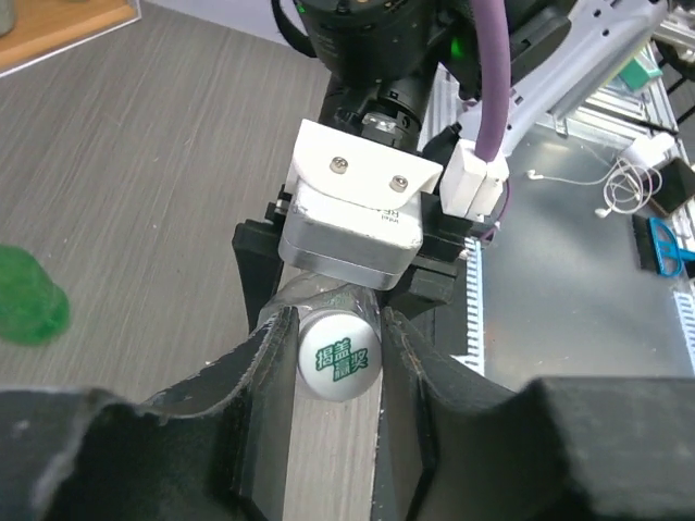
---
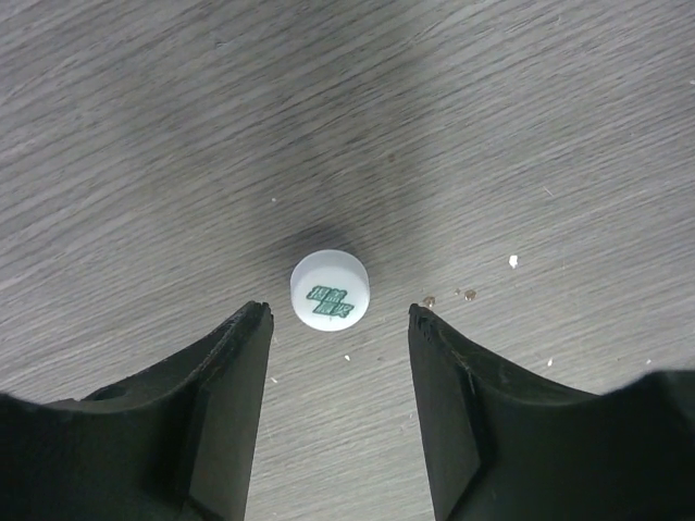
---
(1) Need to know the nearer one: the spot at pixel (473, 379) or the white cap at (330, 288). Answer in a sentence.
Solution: Between the spot at pixel (473, 379) and the white cap at (330, 288), the one more in the foreground is the spot at pixel (473, 379).
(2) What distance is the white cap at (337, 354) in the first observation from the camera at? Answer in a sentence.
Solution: The white cap at (337, 354) in the first observation appears at a camera distance of 5.5 in.
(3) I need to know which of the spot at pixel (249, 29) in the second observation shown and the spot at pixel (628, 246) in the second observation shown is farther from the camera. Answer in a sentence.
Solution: Between the spot at pixel (628, 246) in the second observation shown and the spot at pixel (249, 29) in the second observation shown, the one that lies farther from the camera is the spot at pixel (628, 246) in the second observation shown.
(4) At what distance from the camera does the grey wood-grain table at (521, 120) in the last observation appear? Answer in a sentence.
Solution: The grey wood-grain table at (521, 120) in the last observation appears at a camera distance of 5.6 in.
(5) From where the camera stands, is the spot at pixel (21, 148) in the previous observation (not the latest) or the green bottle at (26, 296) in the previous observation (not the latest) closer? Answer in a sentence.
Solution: Looking at the spot at pixel (21, 148) in the previous observation (not the latest) and the green bottle at (26, 296) in the previous observation (not the latest), what sits nearer the lens is the green bottle at (26, 296) in the previous observation (not the latest).
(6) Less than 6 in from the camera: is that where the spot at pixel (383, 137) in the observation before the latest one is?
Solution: no
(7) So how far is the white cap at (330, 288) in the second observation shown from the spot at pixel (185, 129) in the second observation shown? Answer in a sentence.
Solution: Between the white cap at (330, 288) in the second observation shown and the spot at pixel (185, 129) in the second observation shown, the distance is 2.8 in.
